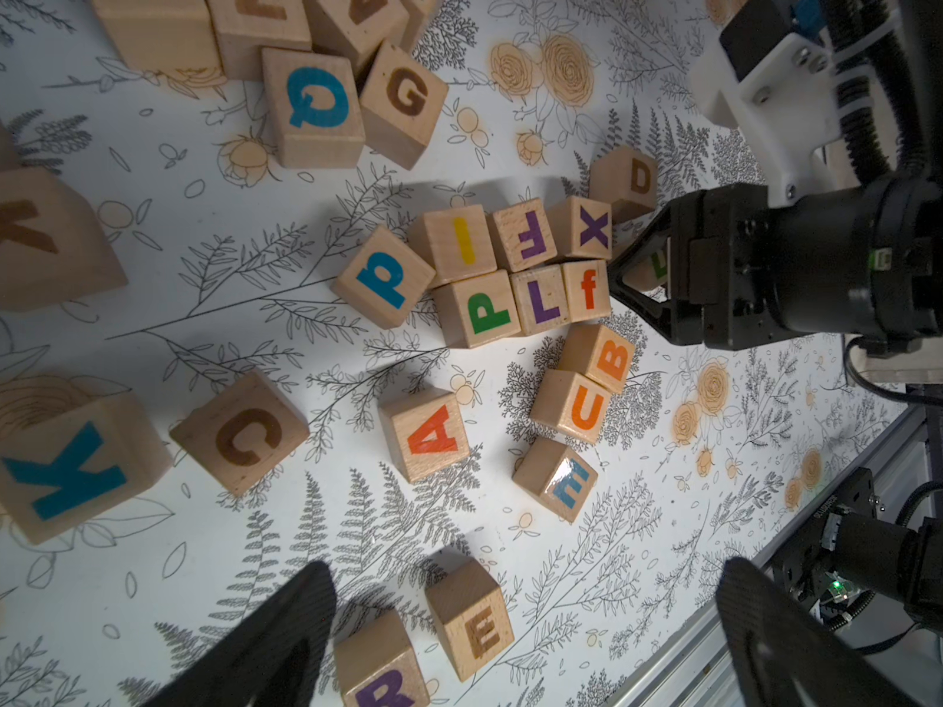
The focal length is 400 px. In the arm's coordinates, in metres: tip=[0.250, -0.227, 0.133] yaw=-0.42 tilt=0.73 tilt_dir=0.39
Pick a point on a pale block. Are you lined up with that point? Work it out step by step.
Pale block: pixel (384, 281)
Where the gripper would land if lowered vertically: (413, 484)
Error right in the picture ≈ -0.014 m
Error up in the picture ≈ 0.079 m
Picture right, in the arm's axes = (cos(yaw), sin(yaw)) = (cos(-0.42), sin(-0.42)) = (0.913, -0.408)
Picture up, in the arm's axes = (-sin(yaw), cos(yaw)) = (0.408, 0.913)
Move = error right · picture right + error up · picture up = -0.014 · (0.913, -0.408) + 0.079 · (0.408, 0.913) = (0.019, 0.078) m
Target = tip + move = (0.250, -0.227) + (0.019, 0.078) = (0.269, -0.149) m
Distance to move = √(0.019² + 0.078²) = 0.080 m
Lined up (within 0.02 m)? 0.080 ≥ 0.02, so no
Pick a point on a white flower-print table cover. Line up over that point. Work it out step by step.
White flower-print table cover: pixel (82, 617)
Where the gripper would land if lowered vertically: (413, 484)
Error right in the picture ≈ -0.107 m
Error up in the picture ≈ -0.035 m
Picture right, in the arm's axes = (cos(yaw), sin(yaw)) = (cos(-0.42), sin(-0.42)) = (0.913, -0.408)
Picture up, in the arm's axes = (-sin(yaw), cos(yaw)) = (0.408, 0.913)
Move = error right · picture right + error up · picture up = -0.107 · (0.913, -0.408) + (-0.035) · (0.408, 0.913) = (-0.112, 0.012) m
Target = tip + move = (0.250, -0.227) + (-0.112, 0.012) = (0.138, -0.215) m
Distance to move = √((-0.112)² + 0.012²) = 0.113 m
Already lined up (within 0.02 m)? 0.113 ≥ 0.02, so no
